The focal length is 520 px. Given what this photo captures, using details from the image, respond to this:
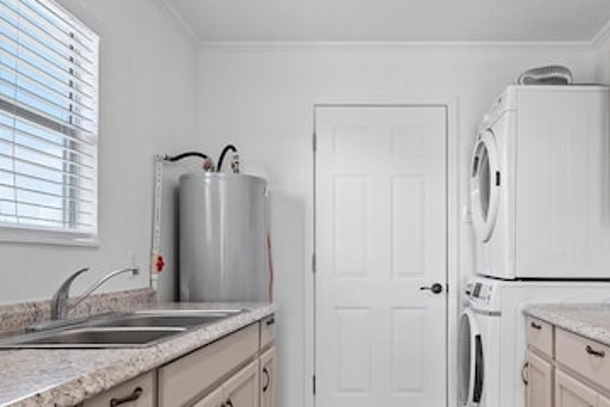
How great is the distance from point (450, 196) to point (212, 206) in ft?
4.63

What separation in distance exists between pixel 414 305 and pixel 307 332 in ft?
2.25

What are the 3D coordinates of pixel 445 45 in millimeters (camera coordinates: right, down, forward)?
(877, -969, 3220)

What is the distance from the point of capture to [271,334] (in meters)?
2.55

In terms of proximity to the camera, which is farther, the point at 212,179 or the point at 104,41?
the point at 212,179

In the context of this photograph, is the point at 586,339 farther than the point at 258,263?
No

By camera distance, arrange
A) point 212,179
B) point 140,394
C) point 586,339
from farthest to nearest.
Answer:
1. point 212,179
2. point 586,339
3. point 140,394

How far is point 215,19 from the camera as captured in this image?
3120 millimetres

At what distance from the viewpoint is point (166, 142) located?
297cm

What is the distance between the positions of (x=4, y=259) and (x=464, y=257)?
2323 millimetres

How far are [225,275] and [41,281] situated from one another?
1038 mm

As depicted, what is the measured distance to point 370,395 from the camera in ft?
10.1

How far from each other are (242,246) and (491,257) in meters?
1.31

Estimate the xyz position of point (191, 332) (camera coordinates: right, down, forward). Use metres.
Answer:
(-0.32, 0.38, 1.54)

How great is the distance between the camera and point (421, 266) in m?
3.12

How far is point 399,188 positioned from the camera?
3189 millimetres

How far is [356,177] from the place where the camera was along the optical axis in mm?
3249

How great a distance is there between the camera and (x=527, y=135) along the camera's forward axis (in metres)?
2.37

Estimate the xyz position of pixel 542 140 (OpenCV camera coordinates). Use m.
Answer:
(1.13, -0.30, 2.36)

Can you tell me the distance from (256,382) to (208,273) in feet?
2.50

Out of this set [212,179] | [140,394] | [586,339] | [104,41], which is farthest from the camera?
[212,179]

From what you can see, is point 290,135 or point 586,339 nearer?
point 586,339

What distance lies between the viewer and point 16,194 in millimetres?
1837
